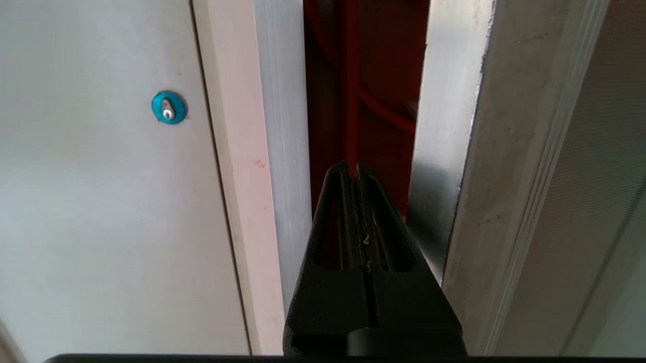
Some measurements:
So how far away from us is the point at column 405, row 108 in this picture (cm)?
~44.7 centimeters
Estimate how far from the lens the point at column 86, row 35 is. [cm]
~44.9 centimeters
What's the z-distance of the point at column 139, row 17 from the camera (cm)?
~44.2 centimeters
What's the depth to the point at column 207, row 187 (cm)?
~56.5 centimeters
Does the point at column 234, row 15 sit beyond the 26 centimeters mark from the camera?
Yes
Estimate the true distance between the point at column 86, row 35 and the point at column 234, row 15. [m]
~0.213 meters
